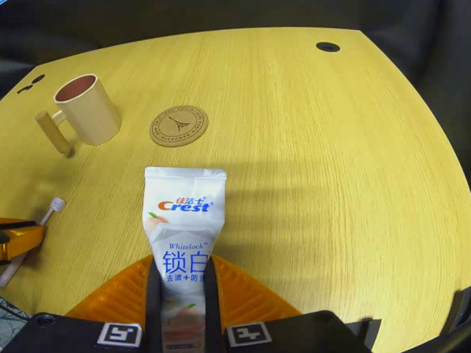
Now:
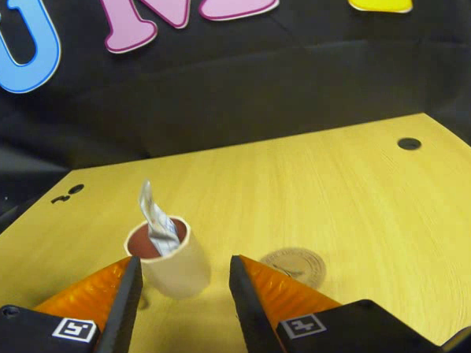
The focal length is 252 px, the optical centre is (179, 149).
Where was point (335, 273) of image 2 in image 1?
[215, 128]
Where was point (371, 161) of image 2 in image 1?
[282, 53]
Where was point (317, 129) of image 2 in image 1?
[245, 27]
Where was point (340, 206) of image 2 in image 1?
[236, 81]
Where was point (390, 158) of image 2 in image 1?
[302, 53]
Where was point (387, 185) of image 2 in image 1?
[285, 71]
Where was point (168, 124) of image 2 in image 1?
[114, 20]
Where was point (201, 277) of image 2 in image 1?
[110, 124]
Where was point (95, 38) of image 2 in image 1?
out of view
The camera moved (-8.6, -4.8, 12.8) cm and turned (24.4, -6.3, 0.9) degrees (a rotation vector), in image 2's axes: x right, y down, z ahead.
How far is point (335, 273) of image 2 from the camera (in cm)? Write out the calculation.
In image 1: (215, 128)
Lens distortion: too large to triangulate
Depth by eye ≈ 21.2 cm
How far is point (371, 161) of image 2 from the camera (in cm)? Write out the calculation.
In image 1: (282, 53)
Lens distortion: too large to triangulate
Depth by eye ≈ 35.7 cm
